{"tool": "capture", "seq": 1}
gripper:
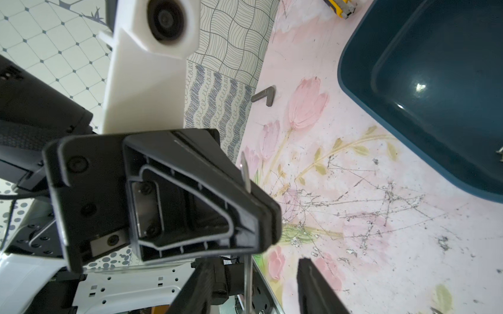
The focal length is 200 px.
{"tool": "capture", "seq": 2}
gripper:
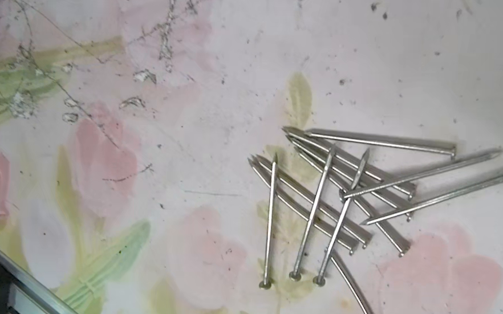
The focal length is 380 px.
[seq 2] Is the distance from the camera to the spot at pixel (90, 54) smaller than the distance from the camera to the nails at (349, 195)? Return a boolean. False
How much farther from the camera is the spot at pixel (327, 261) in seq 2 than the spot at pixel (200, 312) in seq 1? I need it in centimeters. 12.1 cm.
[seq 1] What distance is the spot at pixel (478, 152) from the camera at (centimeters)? Approximately 19.4 cm.
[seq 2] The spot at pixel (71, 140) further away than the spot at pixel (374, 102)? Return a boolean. True
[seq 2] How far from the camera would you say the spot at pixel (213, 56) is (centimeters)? Approximately 21.9 cm.
